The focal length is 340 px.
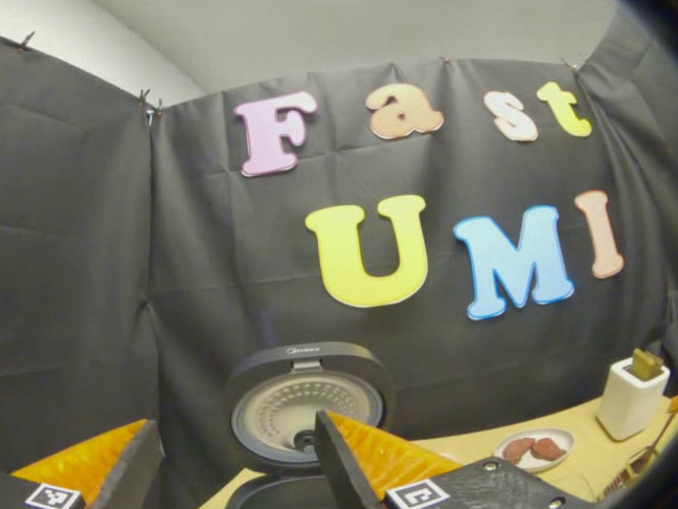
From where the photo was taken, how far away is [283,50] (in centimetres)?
239.3

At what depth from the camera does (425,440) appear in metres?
0.799

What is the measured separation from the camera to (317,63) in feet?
8.522

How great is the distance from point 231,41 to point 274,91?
1.772m

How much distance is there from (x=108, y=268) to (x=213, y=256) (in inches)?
13.34

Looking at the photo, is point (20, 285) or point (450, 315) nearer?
point (20, 285)

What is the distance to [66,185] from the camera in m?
0.709

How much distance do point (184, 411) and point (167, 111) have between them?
1.358 meters

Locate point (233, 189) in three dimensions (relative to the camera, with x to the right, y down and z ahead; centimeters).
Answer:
(-33.9, -24.7, 103.8)

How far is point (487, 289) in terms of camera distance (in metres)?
0.905

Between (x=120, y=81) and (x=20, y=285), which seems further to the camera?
(x=120, y=81)

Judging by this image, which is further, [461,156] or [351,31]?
[351,31]

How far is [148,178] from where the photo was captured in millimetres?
1099

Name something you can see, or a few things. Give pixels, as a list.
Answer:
- rice cooker [300, 489]

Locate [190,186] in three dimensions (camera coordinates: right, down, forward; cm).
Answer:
(-50.7, -27.2, 105.6)

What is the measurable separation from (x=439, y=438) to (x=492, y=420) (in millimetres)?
171

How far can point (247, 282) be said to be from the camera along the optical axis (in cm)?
95.3

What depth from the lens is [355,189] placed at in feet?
3.296
